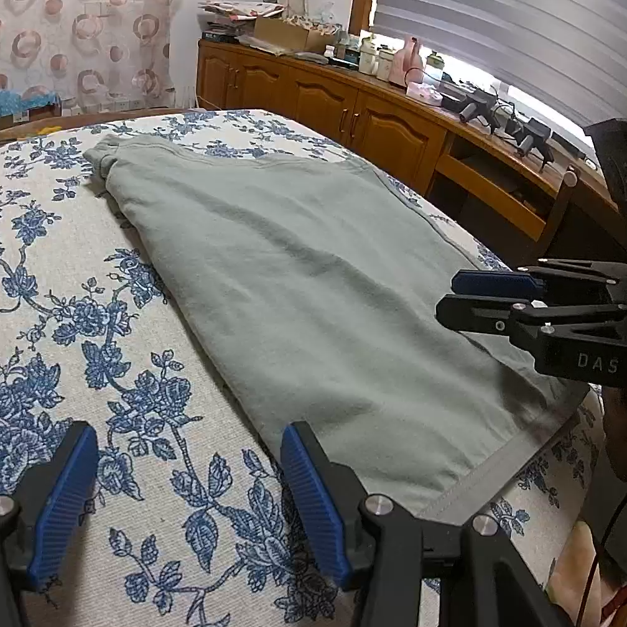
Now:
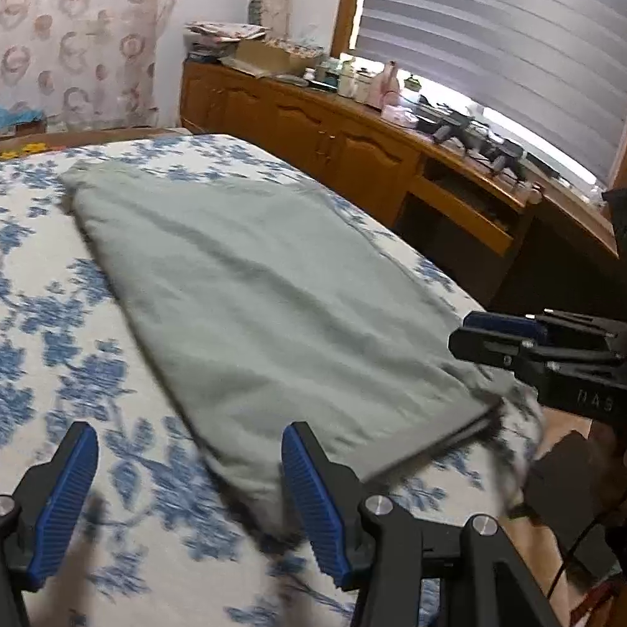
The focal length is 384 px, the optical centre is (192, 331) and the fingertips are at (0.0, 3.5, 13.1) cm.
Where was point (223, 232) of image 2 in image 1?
[278, 214]
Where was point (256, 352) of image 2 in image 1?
[335, 358]
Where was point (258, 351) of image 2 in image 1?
[338, 356]
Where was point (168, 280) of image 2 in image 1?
[229, 274]
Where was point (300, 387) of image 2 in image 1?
[385, 396]
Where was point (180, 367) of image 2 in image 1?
[250, 378]
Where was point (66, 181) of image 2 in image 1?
[95, 158]
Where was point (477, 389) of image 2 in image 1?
[555, 398]
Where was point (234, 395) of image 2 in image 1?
[312, 406]
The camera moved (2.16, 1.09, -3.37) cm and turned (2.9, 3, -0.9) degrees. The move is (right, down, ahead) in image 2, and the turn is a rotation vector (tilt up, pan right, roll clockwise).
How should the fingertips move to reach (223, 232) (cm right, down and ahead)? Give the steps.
Match in image 1: (278, 214)
Lens distortion: too large to triangulate
Estimated depth: about 24.6 cm
Right of the camera: about 2.1 cm
Down from the camera: about -6.5 cm
Offset = (right, down, depth) - fingertips = (2.1, -6.5, 24.6) - (0.0, 3.5, 13.1) = (2.1, -10.0, 11.5) cm
Would closing now pinch that exact spot? no
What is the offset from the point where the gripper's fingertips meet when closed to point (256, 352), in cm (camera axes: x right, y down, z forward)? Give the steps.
Match in image 1: (335, 358)
Lens distortion: too large to triangulate
Estimated depth: about 18.0 cm
Right of the camera = (x - centre x) * depth / focal length = (256 - 192) * 18.0 / 384 = 3.0 cm
Down from the camera = (y - centre y) * depth / focal length = (352 - 331) * 18.0 / 384 = 1.0 cm
Offset = (right, down, depth) - fingertips = (3.0, 1.0, 18.0) - (0.0, 3.5, 13.1) = (3.0, -2.5, 4.9) cm
Would closing now pinch that exact spot? no
